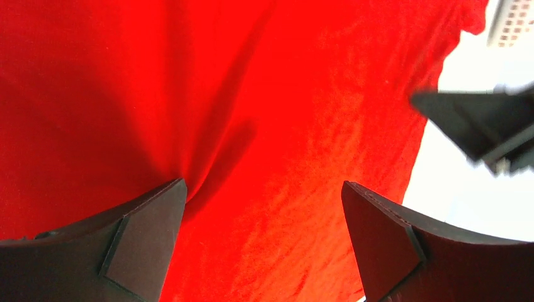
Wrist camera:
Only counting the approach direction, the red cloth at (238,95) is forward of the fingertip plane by 4.3 cm.
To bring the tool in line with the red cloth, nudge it left.
